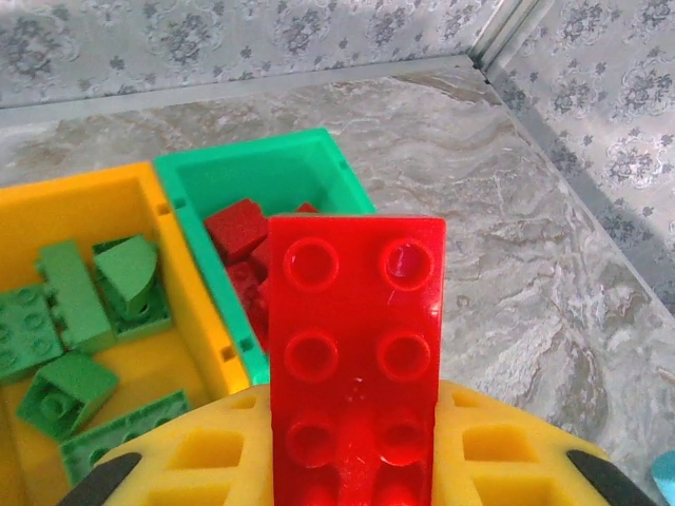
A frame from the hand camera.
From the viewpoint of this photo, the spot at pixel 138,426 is 8.9 inches away.
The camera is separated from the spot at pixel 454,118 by 19.0 inches.
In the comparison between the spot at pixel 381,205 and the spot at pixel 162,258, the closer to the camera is the spot at pixel 162,258.
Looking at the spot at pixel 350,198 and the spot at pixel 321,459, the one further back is the spot at pixel 350,198.
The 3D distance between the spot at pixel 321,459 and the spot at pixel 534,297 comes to 14.5 inches.
